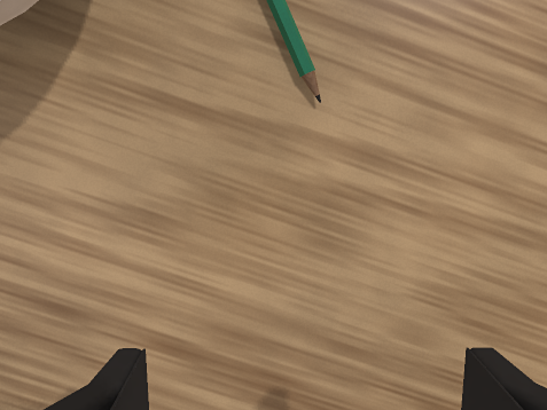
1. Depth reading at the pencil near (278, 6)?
18.6 centimetres
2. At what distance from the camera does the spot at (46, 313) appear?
20.9 centimetres
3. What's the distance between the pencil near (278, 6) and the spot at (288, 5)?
0.9 centimetres
